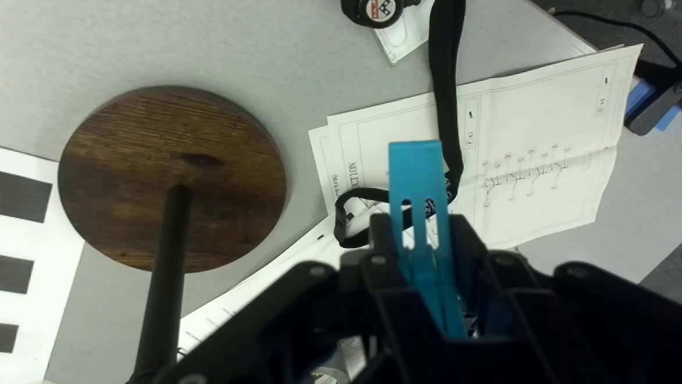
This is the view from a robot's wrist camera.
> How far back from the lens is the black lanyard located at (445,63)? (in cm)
about 32.1 cm
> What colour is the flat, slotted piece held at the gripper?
The slotted piece is blue.
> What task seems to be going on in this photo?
A gripper seems to be holding a flat, slotted piece above a table with papers on it.
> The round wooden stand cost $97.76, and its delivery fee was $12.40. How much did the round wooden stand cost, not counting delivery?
The round wooden stand cost $97.76.
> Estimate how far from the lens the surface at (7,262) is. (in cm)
about 34.3 cm
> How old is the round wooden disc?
Can't tell its age from the photo.
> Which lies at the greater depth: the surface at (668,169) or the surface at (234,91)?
the surface at (668,169)
